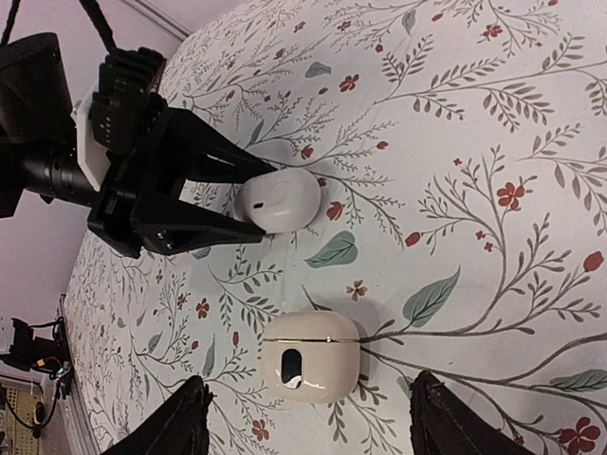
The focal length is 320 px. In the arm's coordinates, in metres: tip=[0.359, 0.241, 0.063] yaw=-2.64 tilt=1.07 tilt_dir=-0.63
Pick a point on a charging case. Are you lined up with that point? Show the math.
Charging case: at (310, 348)
Going straight down, the gripper lands at: (383, 383)
Offset right in the image ≈ -0.023 m
Offset up in the image ≈ 0.018 m
Image right, in the arm's axes = (cos(yaw), sin(yaw)) = (cos(-2.64), sin(-2.64)) = (-0.877, -0.481)
Image up, in the arm's axes = (-sin(yaw), cos(yaw)) = (0.481, -0.877)
Move = offset right × image right + offset up × image up = -0.023 × (-0.877, -0.481) + 0.018 × (0.481, -0.877) = (0.029, -0.005) m
Goal = tip + move = (0.359, 0.241) + (0.029, -0.005) = (0.388, 0.236) m
Length of the move = √(0.029² + (-0.005)²) = 0.029 m
Lined up (within 0.02 m)? 0.029 ≥ 0.02, so no
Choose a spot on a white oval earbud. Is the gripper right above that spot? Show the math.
White oval earbud: at (279, 201)
Going straight down, the gripper lands at: (383, 383)
Offset right in the image ≈ -0.043 m
Offset up in the image ≈ 0.101 m
Image right, in the arm's axes = (cos(yaw), sin(yaw)) = (cos(-2.64), sin(-2.64)) = (-0.877, -0.481)
Image up, in the arm's axes = (-sin(yaw), cos(yaw)) = (0.481, -0.877)
Move = offset right × image right + offset up × image up = -0.043 × (-0.877, -0.481) + 0.101 × (0.481, -0.877) = (0.086, -0.068) m
Goal = tip + move = (0.359, 0.241) + (0.086, -0.068) = (0.445, 0.173) m
Length of the move = √(0.086² + (-0.068)²) = 0.110 m
Lined up (within 0.02 m)? 0.110 ≥ 0.02, so no
